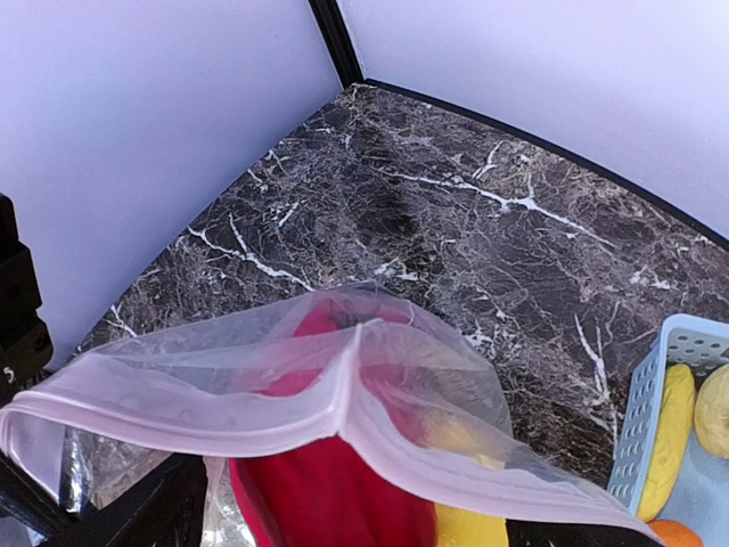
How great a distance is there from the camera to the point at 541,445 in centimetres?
25.9

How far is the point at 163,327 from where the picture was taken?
431mm

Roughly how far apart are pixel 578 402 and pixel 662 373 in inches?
3.62

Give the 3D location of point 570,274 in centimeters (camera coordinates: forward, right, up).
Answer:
(32.2, 19.9, 0.0)

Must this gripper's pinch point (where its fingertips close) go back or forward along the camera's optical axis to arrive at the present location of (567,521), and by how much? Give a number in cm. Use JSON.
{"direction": "back", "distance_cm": 3.5}

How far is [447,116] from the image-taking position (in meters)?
0.47

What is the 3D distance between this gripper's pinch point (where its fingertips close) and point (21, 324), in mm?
123

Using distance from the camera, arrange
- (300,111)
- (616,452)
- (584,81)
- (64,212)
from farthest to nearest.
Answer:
1. (300,111)
2. (64,212)
3. (584,81)
4. (616,452)

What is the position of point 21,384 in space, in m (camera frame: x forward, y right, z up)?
(0.104, -0.123, -0.041)

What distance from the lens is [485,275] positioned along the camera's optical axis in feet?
1.14

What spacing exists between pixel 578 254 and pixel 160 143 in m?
0.52

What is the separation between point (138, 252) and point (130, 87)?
0.24 m

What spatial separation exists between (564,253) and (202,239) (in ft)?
1.41

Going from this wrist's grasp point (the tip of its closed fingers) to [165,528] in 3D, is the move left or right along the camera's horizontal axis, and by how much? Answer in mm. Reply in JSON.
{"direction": "left", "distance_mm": 45}

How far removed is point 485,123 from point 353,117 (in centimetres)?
18.7

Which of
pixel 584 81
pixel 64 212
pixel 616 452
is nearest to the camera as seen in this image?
pixel 616 452

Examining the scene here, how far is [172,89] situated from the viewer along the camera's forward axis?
438 mm

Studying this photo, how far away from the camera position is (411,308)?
352mm

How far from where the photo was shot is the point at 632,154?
1.101 feet

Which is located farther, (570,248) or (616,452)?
(570,248)

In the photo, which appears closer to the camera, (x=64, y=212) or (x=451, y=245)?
(x=451, y=245)

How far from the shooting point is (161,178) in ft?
1.61

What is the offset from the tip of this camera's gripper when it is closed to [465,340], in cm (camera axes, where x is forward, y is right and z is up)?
(22.8, 9.5, -0.4)

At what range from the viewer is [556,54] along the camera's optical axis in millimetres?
326

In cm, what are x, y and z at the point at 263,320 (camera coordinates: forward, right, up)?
(38.9, -9.2, -4.7)

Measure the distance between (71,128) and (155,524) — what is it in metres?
0.49

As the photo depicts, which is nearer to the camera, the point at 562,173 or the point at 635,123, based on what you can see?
the point at 635,123
